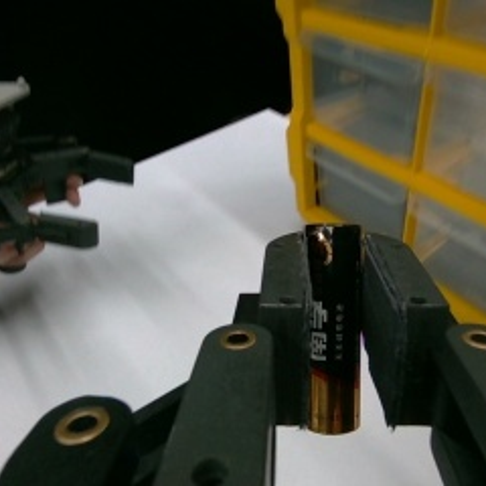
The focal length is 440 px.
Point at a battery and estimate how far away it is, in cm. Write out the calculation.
Position in the image: (335, 248)
Edges: (333, 225), (333, 434)
Apparent size = 434 - 225 = 209 px
Actual size ≈ 4.7 cm
Depth = focal length · actual size / apparent size = 440 · 4.7 / 209 = 9.9 cm
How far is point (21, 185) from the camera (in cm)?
34.4
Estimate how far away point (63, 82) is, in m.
1.192
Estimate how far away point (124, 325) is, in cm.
38.9
